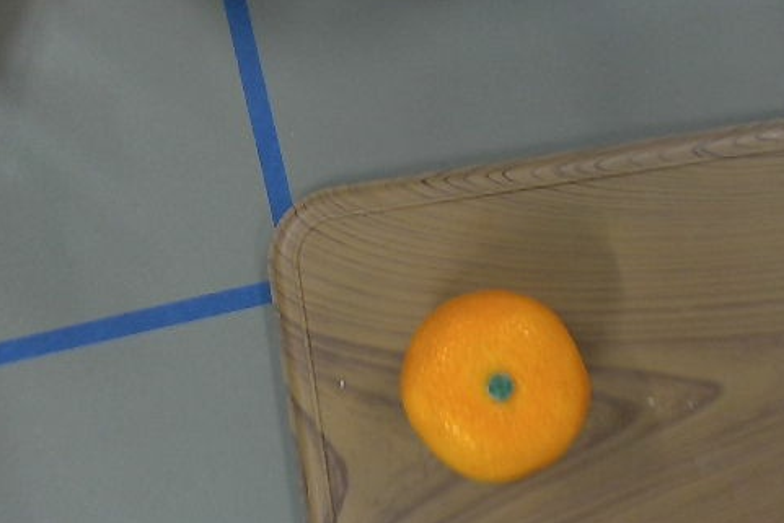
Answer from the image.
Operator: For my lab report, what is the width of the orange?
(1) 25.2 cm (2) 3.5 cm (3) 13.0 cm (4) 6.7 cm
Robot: 4
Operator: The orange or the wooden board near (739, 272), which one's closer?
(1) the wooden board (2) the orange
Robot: 2
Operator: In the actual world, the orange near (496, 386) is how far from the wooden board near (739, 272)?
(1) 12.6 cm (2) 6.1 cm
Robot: 1
